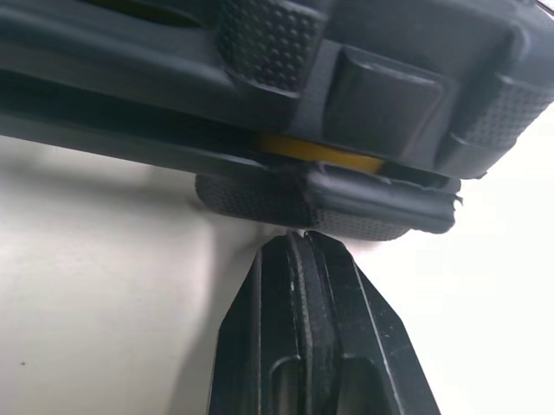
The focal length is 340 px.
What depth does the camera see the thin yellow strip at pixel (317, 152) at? 64 mm
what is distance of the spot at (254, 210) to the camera 88 mm
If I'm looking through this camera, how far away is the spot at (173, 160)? 68 mm
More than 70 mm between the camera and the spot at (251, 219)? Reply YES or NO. YES
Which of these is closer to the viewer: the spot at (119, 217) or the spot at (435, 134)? the spot at (435, 134)
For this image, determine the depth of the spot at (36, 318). 75 mm
